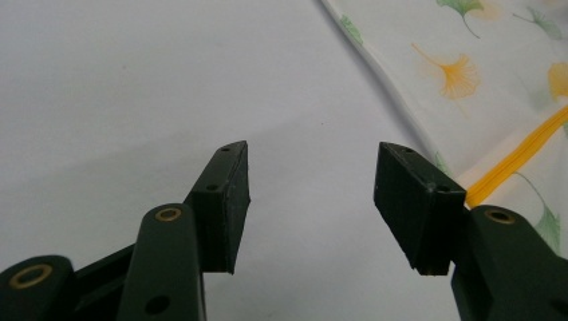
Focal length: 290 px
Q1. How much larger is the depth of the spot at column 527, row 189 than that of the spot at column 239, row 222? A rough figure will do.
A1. 0.12 m.

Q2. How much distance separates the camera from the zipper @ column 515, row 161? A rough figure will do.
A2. 0.22 m.

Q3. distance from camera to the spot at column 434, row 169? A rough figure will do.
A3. 0.08 m.

